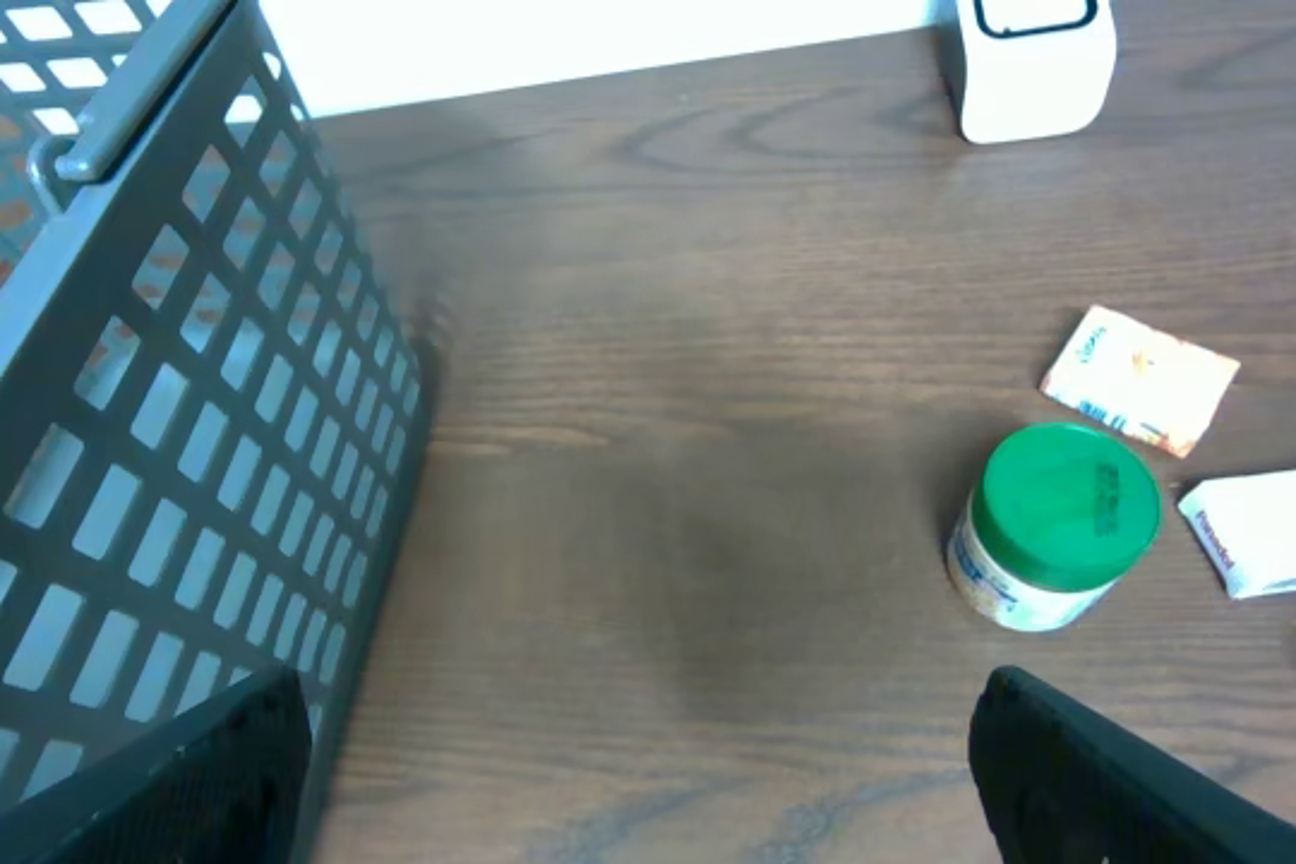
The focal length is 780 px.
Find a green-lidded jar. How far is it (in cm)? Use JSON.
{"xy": [1057, 526], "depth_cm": 30.4}
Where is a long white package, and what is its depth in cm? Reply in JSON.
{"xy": [1292, 526], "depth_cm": 34.6}
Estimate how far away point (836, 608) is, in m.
0.384
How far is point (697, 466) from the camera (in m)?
0.436
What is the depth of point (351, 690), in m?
0.394
